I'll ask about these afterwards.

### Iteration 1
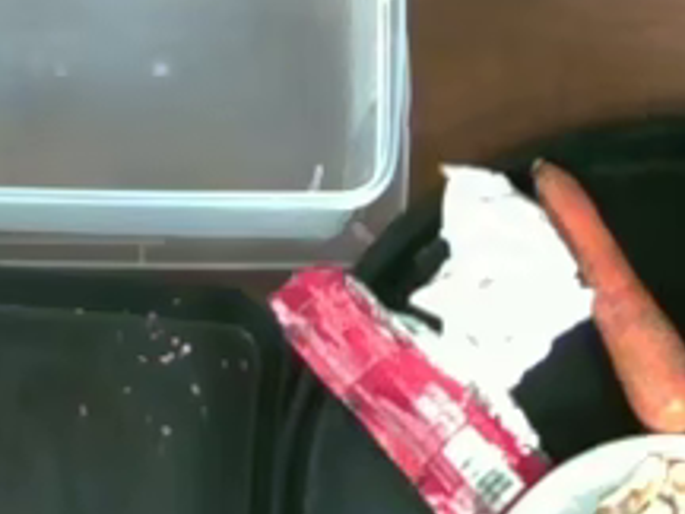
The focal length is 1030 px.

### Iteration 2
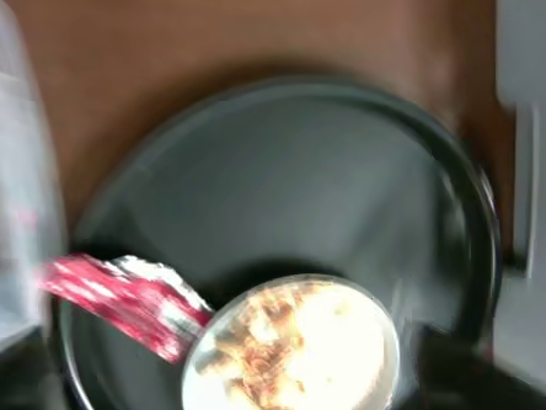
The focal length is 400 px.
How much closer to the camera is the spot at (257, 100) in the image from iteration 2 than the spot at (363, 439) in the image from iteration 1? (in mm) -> 181 millimetres
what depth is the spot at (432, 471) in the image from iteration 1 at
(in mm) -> 434 millimetres
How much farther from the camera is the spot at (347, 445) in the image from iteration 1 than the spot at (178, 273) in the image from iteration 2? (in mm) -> 148 millimetres
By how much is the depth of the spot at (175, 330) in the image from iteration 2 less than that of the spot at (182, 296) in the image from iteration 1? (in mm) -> 159 millimetres
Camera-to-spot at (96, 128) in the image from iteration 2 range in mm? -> 261 millimetres
